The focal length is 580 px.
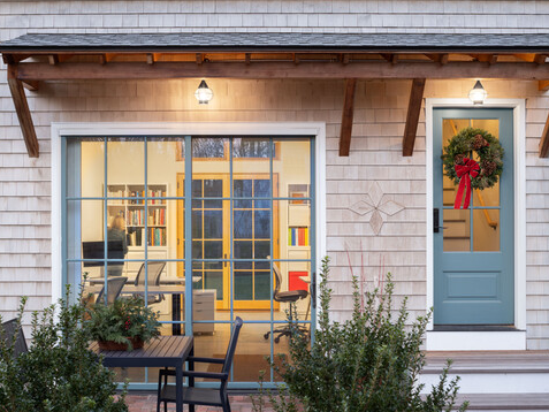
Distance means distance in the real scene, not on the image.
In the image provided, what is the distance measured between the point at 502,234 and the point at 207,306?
112 inches

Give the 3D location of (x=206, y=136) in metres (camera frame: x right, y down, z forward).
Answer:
(-0.63, -0.65, 5.34)

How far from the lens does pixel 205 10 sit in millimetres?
5288

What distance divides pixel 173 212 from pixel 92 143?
100 cm

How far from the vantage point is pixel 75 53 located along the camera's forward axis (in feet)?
15.1

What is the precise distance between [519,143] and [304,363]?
12.4ft

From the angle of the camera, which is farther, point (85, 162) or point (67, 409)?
point (85, 162)

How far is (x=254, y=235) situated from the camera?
17.6ft

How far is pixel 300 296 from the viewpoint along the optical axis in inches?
212

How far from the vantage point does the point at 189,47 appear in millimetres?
4553

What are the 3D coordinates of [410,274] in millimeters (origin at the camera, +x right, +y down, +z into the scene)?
(1242, 625, 5295)

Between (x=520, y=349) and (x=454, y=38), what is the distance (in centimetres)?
285

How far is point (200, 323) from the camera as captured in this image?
5.36 metres

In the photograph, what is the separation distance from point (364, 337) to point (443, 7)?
3.89 m

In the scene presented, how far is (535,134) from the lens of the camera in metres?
5.29

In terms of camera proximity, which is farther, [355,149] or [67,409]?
[355,149]

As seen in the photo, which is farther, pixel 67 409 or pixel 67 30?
pixel 67 30

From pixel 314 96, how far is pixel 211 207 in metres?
1.41

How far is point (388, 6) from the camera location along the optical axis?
5.30 m

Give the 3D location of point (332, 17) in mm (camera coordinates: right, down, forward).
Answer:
(534, -1747, 5292)

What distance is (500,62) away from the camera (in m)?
4.85
